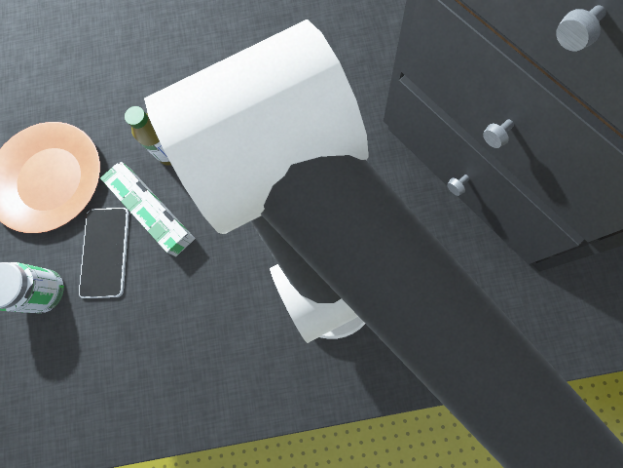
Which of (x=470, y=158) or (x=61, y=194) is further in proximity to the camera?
(x=61, y=194)

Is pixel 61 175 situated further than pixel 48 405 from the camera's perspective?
Yes

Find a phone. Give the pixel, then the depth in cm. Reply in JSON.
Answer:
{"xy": [104, 253], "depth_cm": 70.3}

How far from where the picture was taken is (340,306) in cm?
48.5

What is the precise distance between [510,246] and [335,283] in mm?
462

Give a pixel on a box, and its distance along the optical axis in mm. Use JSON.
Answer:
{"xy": [147, 209], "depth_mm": 684}

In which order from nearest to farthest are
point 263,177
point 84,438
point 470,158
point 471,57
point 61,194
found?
point 263,177 < point 471,57 < point 470,158 < point 84,438 < point 61,194

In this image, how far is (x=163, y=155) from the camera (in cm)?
70.3

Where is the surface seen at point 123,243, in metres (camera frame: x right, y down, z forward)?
(-0.321, 0.016, 0.705)

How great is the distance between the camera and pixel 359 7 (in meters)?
0.791

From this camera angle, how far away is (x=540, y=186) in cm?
48.4

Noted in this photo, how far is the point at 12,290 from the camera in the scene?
606mm

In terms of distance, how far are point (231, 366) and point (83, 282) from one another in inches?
11.38

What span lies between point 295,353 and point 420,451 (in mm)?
868

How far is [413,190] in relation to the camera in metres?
0.698

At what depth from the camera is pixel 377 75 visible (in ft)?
2.473

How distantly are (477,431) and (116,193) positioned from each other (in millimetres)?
632

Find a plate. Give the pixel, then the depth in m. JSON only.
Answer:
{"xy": [46, 176], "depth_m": 0.750}

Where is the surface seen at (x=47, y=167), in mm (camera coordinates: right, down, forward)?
(-482, -122, 754)

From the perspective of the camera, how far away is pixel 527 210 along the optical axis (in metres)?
0.540
